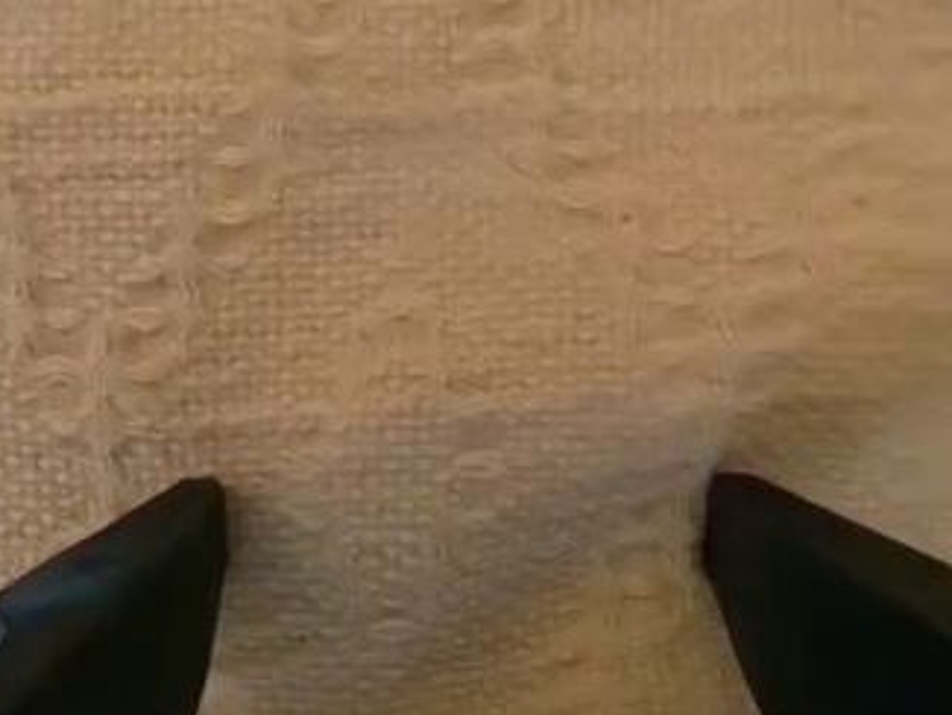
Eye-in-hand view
Distance, please: fingertips to the cloth located at column 420, row 162. Answer: roughly 41 mm
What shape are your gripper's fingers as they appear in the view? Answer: They look like dark wedges that narrow toward blunt, rounded tips.
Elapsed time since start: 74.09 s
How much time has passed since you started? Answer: 74.09 seconds have passed since I started.
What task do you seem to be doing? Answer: Handling a piece of fabric
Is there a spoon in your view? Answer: No, there isn't.
